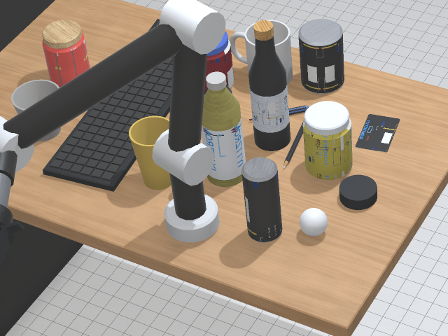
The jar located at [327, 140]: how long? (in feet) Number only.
0.4

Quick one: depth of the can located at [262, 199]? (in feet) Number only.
6.6

